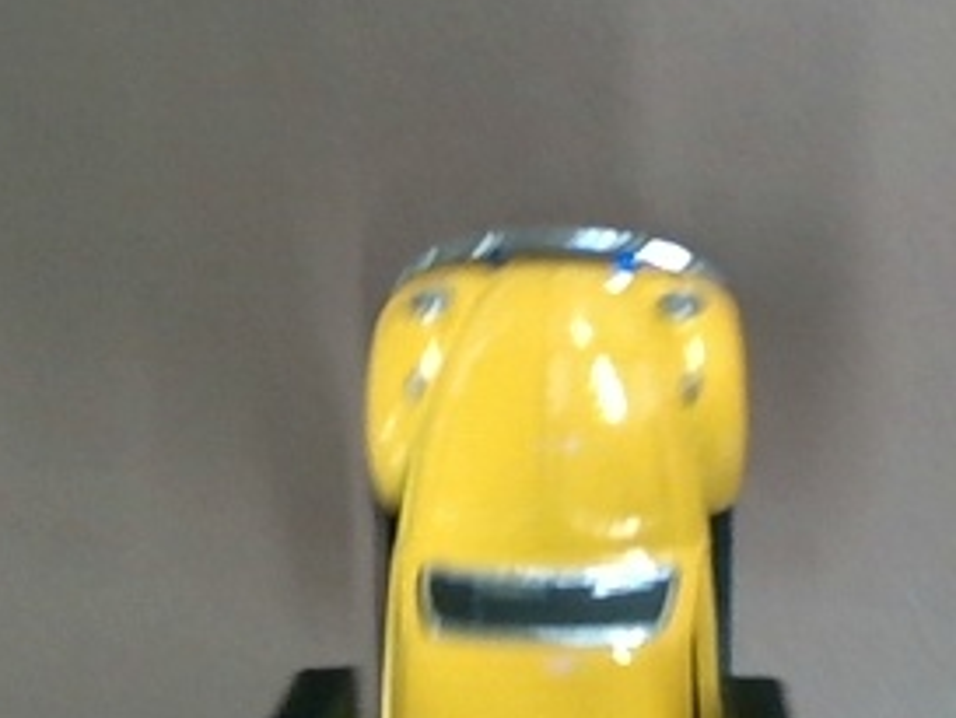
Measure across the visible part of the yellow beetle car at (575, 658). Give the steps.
Physical size ≈ 3.7 cm
Endpoints: (386, 658), (723, 658)
Size in the image = 723 − 386 = 337 px
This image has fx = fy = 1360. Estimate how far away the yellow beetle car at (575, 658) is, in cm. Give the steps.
Depth = focal length × physical size / size in the image = 1360 × 3.7 / 337 = 14.9 cm
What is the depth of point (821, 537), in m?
0.180
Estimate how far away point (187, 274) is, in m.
0.178
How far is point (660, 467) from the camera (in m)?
0.148
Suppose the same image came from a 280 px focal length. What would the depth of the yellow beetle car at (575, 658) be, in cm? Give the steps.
Depth = focal length × physical size / size in the image = 280 × 3.7 / 337 = 3.1 cm
